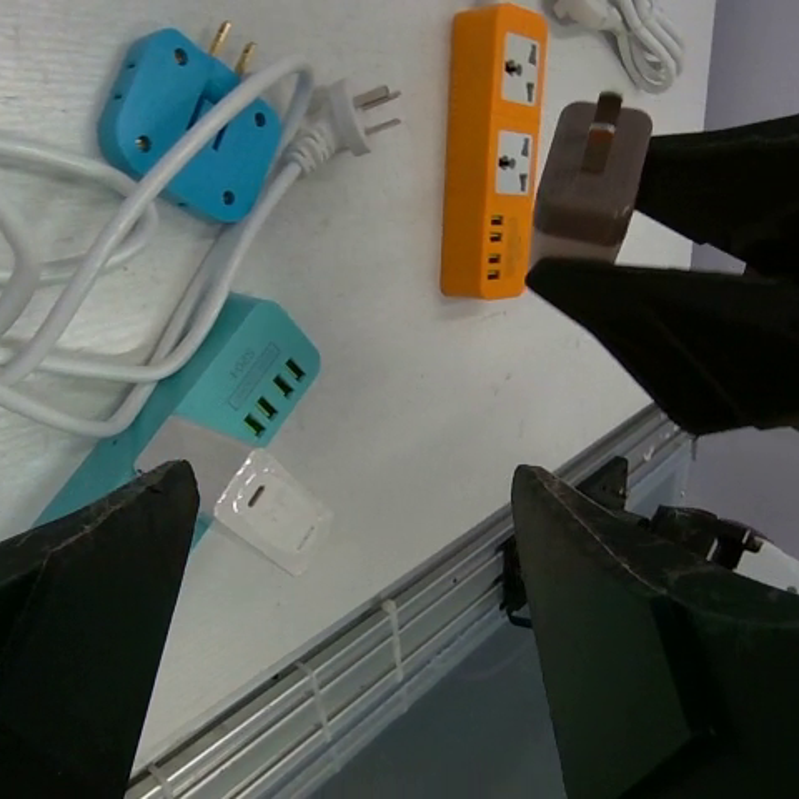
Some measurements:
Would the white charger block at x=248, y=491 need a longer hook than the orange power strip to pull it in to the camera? no
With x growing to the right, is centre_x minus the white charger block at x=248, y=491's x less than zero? no
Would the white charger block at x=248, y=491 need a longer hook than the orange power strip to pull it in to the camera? no
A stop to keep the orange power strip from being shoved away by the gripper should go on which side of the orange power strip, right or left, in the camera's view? right
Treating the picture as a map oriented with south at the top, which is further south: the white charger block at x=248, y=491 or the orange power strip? the orange power strip
